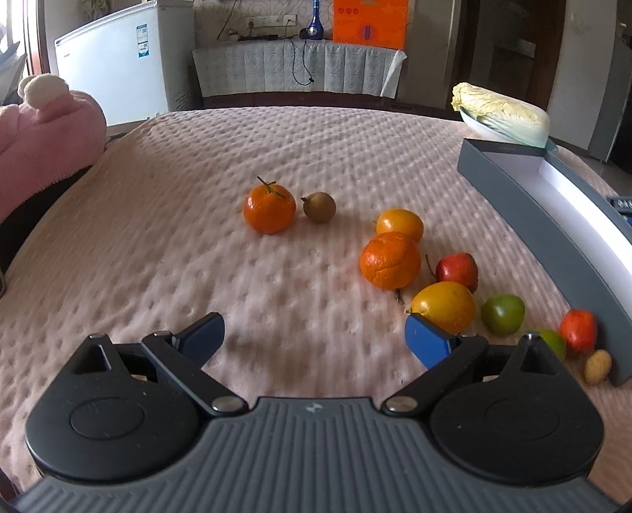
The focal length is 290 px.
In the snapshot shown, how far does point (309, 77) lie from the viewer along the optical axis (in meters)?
1.478

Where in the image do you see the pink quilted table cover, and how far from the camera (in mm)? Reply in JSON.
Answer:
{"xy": [177, 236], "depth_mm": 218}

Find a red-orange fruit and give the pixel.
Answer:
[578, 329]

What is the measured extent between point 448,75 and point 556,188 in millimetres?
1937

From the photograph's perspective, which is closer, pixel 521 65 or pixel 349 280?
pixel 349 280

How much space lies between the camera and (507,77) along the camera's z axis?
2299 millimetres

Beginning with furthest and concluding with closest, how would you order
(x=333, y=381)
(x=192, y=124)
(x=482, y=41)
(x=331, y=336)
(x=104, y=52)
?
(x=482, y=41) > (x=104, y=52) > (x=192, y=124) > (x=331, y=336) > (x=333, y=381)

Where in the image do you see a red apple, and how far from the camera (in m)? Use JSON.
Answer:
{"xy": [457, 270], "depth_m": 0.169}

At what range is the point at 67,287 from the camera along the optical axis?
0.552ft

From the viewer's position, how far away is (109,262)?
19.1 cm

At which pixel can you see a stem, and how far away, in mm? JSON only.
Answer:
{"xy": [269, 188], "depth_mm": 210}

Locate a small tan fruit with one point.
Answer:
(597, 367)

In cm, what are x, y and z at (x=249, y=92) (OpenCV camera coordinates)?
(-39.3, -92.7, 156.0)

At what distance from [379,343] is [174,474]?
0.137 m

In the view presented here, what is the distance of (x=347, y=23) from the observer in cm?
126.5

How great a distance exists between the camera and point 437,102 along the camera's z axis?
188.3cm

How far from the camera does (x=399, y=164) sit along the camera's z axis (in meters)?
0.319

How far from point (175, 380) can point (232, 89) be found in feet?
6.024

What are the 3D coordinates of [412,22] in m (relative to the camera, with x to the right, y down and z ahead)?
(0.652, -1.522, 1.477)

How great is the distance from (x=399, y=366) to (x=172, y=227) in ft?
0.653

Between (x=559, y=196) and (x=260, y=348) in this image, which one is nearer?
(x=260, y=348)

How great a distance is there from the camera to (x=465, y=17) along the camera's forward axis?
4.606 feet

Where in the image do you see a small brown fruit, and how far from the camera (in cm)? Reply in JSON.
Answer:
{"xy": [319, 207], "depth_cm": 22.6}
